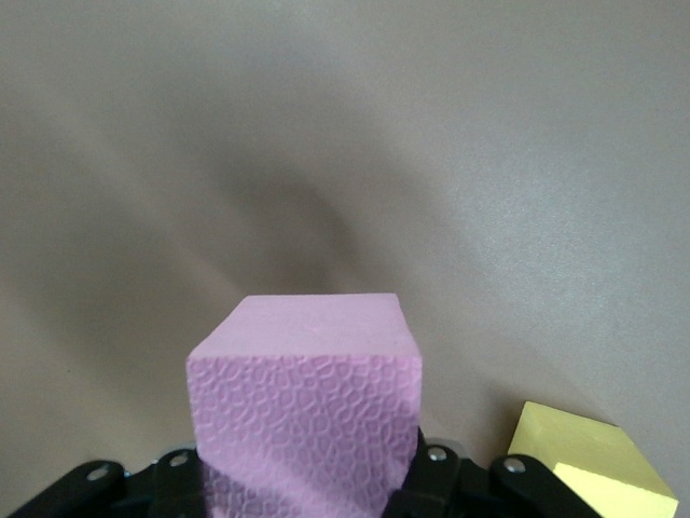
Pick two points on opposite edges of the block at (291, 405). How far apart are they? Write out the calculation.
Physical size ≈ 6.0 cm
Edge pixels: (191, 405), (419, 405)
Apparent size = 419 − 191 = 228 px
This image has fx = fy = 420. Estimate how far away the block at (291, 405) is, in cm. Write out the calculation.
Depth = focal length × physical size ÷ apparent size = 420 × 6.0 ÷ 228 = 11.1 cm
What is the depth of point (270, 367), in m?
0.106
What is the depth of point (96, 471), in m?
0.105
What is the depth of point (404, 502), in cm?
8.7
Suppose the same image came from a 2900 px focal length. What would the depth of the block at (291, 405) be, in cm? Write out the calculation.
Depth = focal length × physical size ÷ apparent size = 2900 × 6.0 ÷ 228 = 76.3 cm
